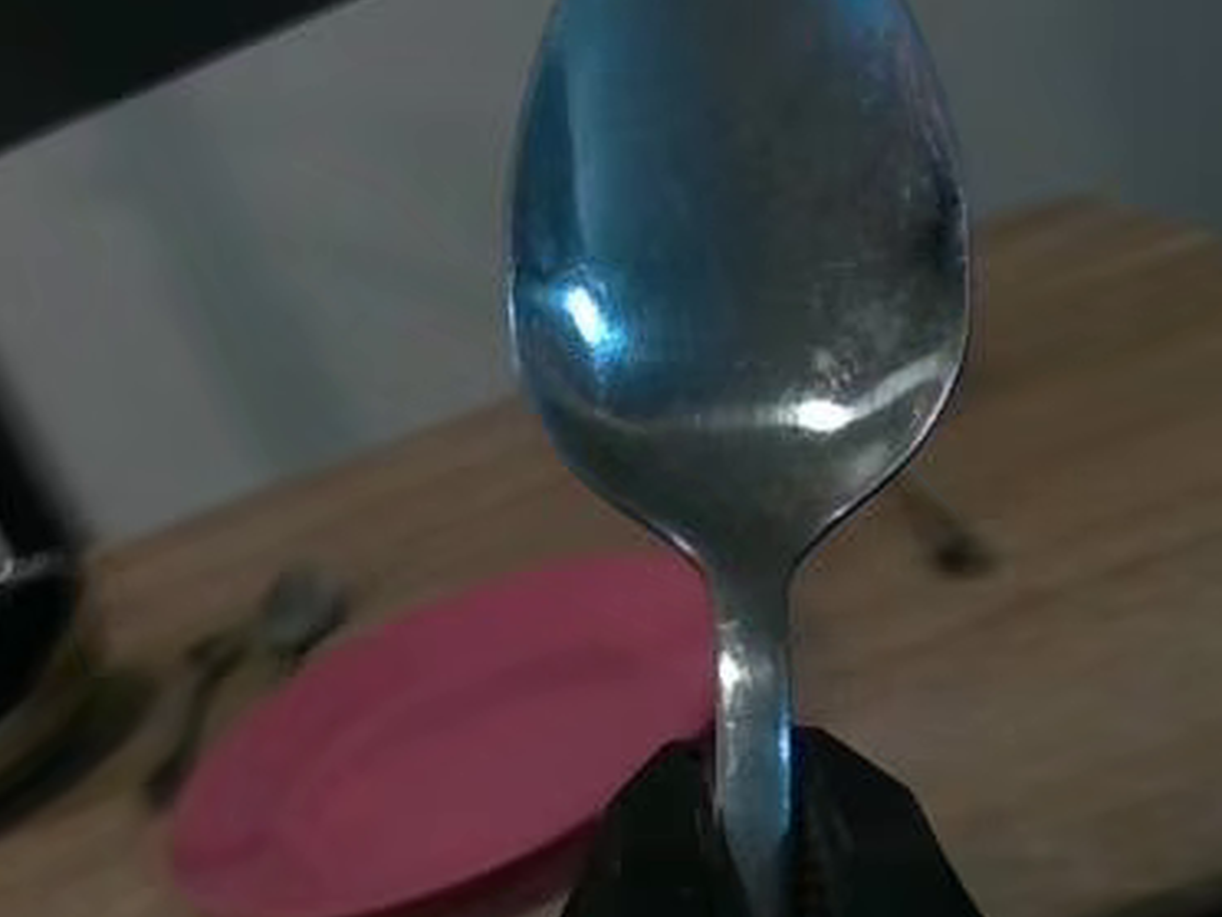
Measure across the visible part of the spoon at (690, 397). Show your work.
Real size ≈ 3.8 cm
Endpoints: (530, 397), (950, 397)
Size in the image = 950 - 530 = 420 px
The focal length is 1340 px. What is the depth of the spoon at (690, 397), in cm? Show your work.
Distance = focal length × real size / size in the image = 1340 × 3.8 / 420 = 12.1 cm
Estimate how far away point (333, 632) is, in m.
0.62
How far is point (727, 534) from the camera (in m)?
0.12
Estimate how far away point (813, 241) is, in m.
0.12
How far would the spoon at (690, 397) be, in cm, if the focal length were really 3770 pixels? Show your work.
Distance = focal length × real size / size in the image = 3770 × 3.8 / 420 = 34.1 cm
